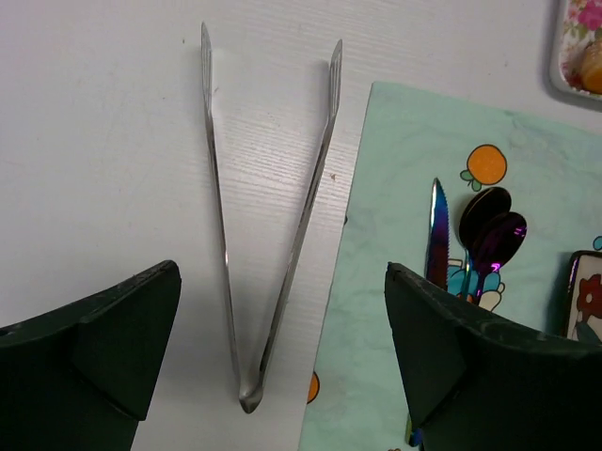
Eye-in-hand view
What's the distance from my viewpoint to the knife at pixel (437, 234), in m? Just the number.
0.30
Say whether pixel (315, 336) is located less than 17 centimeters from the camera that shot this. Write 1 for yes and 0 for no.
0
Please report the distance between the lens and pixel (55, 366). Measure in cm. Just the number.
7
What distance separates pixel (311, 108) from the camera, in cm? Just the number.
29
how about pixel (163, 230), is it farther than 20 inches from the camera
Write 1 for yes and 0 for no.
0
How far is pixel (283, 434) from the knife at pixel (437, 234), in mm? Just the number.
200
